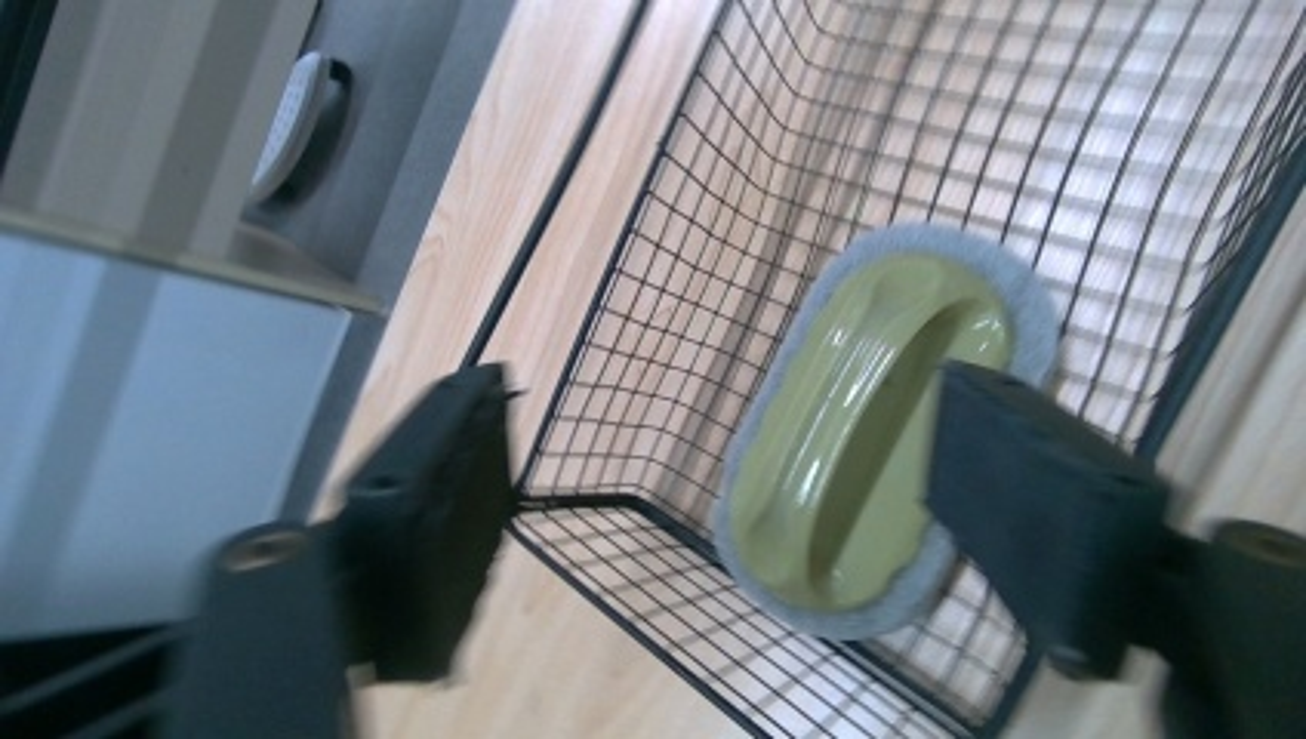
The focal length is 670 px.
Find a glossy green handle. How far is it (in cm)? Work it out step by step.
Position in the image: (827, 494)
Endpoints: (782, 598), (948, 261)
Apparent span = √((948 − 782)² + (598 − 261)²) = 376 px
Real span ≈ 11.4 cm
Distance = focal length × real span / apparent span = 670 × 11.4 / 376 = 20.3 cm
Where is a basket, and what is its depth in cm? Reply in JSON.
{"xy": [1076, 127], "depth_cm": 21.3}
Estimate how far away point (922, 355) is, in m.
0.190
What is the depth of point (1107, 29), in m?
0.211
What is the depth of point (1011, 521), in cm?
8.5
